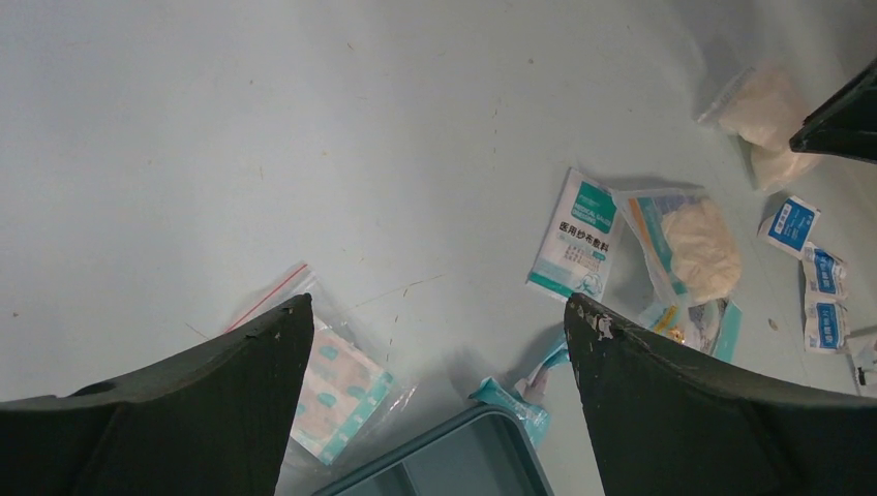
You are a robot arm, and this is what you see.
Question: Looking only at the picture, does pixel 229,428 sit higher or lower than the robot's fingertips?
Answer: Lower.

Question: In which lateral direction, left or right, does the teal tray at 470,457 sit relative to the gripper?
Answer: Right.

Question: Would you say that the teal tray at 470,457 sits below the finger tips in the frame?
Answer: Yes.

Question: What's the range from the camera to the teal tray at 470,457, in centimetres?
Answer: 30.3 cm.

